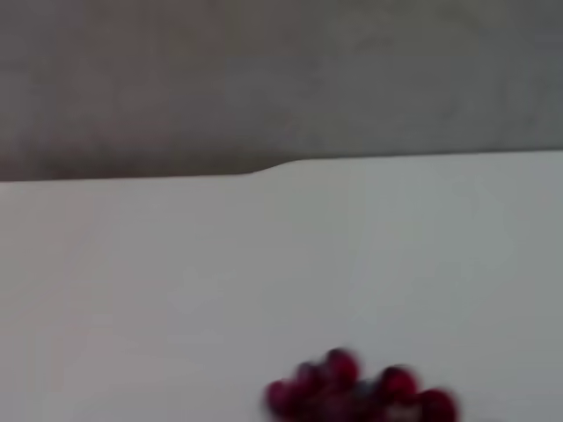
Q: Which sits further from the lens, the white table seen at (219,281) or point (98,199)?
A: point (98,199)
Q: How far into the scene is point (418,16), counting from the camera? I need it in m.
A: 0.413 metres
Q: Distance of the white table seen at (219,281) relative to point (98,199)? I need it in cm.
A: 17.3 centimetres
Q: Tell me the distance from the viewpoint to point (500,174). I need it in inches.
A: 17.6 inches
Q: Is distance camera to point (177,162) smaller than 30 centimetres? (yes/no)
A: no
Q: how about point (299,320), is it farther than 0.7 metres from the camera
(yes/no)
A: no
